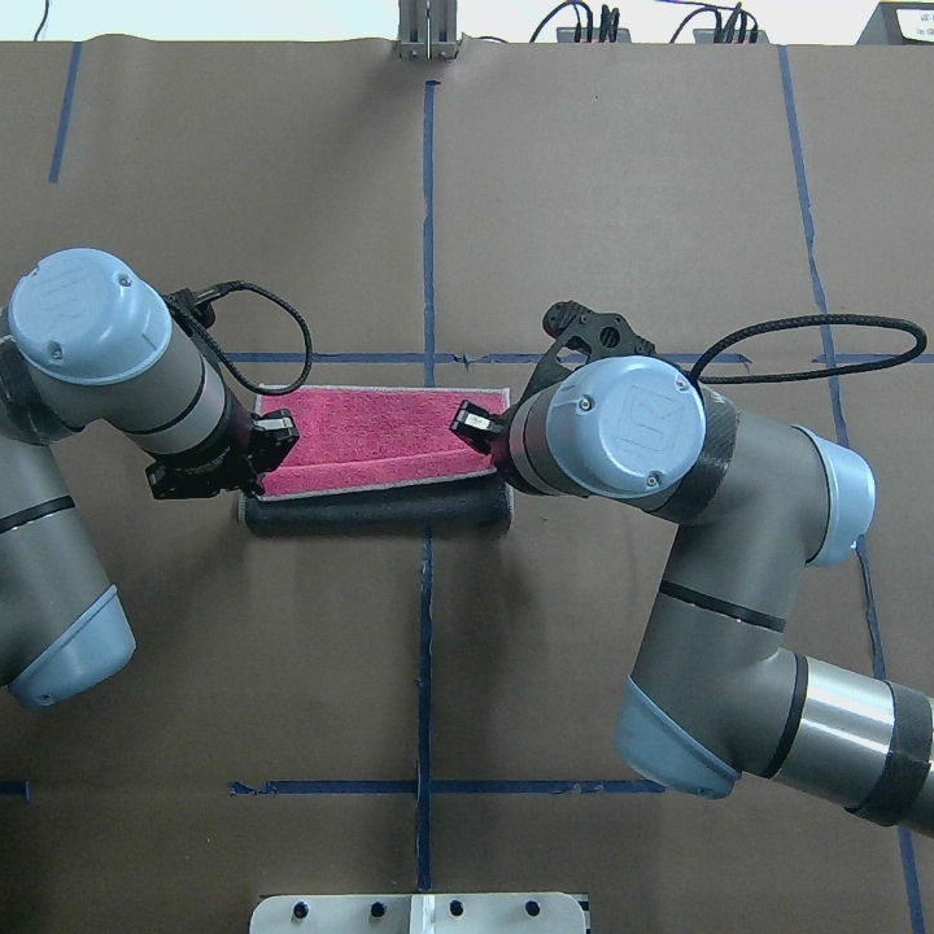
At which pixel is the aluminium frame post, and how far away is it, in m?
(427, 29), 0.991 m
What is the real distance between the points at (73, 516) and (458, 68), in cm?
71.5
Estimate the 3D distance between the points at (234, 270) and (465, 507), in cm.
35.6
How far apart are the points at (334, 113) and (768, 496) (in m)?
0.708
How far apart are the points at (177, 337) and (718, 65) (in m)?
0.769
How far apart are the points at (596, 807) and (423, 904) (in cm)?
16.2
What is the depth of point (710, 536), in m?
0.520
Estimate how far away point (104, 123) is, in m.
0.984
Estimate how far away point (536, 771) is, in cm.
76.2
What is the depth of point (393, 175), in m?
0.975
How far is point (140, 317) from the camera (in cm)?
50.4
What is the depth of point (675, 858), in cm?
73.8
